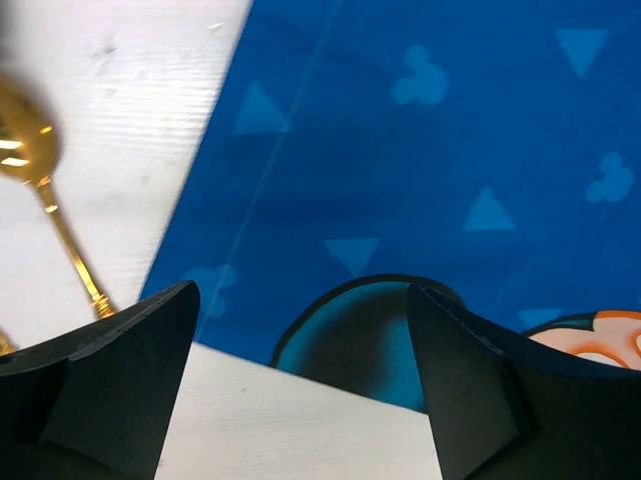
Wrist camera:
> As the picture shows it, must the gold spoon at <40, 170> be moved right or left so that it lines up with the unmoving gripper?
right
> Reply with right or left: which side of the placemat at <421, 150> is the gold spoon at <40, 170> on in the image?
left
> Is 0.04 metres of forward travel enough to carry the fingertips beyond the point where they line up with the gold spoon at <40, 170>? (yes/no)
no
